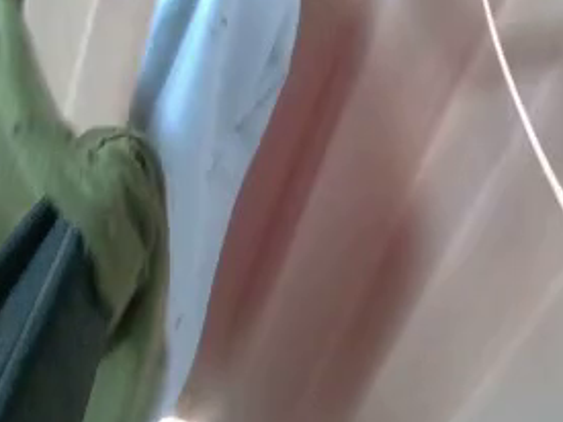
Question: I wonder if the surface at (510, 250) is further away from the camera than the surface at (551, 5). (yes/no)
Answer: Yes

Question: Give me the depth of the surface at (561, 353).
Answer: 64.5 cm

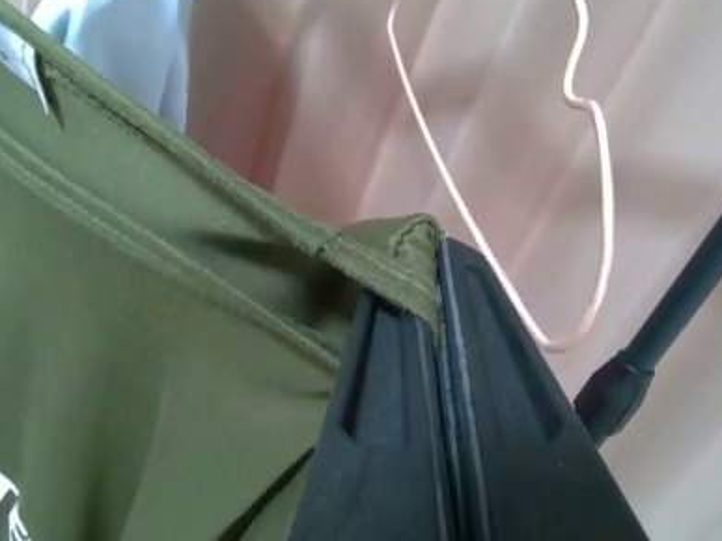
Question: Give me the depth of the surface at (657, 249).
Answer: 56.5 cm

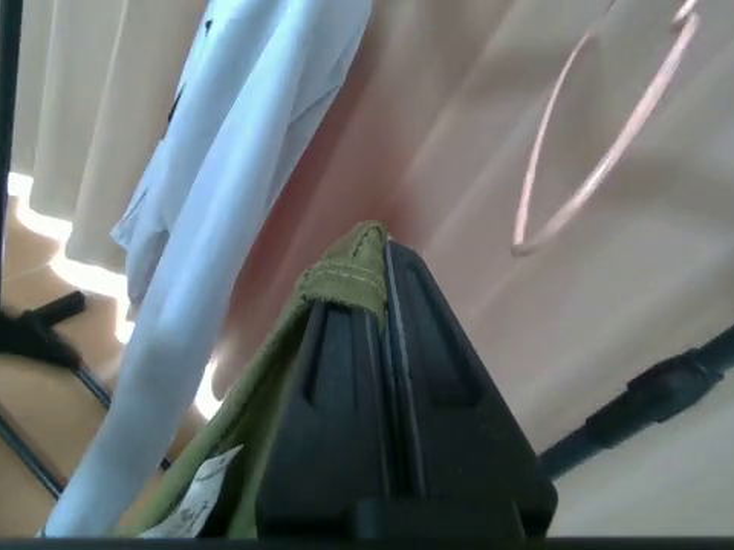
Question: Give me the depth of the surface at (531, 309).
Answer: 62.3 cm

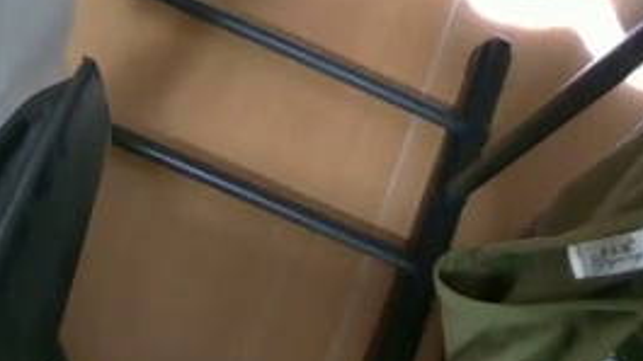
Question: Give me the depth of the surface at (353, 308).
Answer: 79.1 cm

